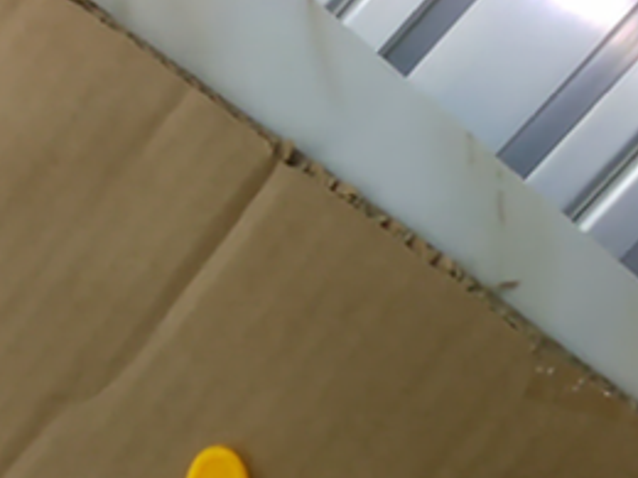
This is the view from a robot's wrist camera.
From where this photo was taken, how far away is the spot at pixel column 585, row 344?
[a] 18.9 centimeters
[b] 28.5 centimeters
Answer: b
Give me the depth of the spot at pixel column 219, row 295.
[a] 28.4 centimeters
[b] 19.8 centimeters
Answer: a
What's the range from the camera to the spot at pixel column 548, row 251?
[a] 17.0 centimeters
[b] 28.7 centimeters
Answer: b
